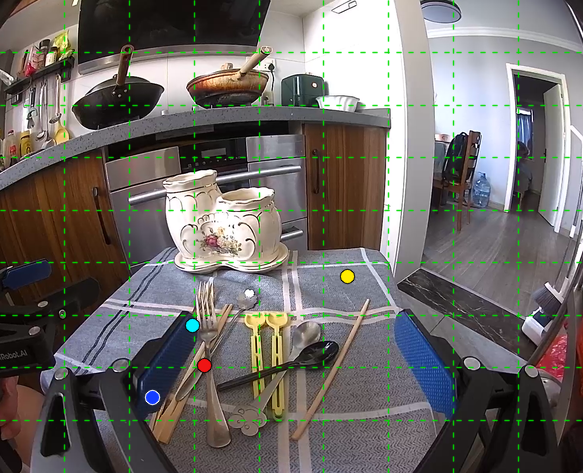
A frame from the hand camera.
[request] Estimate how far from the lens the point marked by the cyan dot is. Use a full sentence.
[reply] Seen from the camera, the point marked by the cyan dot lies at a depth of 10.0 centimetres.
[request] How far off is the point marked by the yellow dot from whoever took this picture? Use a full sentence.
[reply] The depth at the point marked by the yellow dot is 34.2 centimetres.
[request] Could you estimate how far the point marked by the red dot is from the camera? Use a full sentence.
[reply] From the viewpoint of this photo, the point marked by the red dot is 20.5 centimetres away.
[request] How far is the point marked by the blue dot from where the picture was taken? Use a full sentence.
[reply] The depth at the point marked by the blue dot is 5.9 centimetres.
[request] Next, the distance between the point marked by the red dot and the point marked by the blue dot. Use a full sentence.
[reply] The Euclidean distance from the point marked by the red dot to the point marked by the blue dot measures 16.7 centimetres.
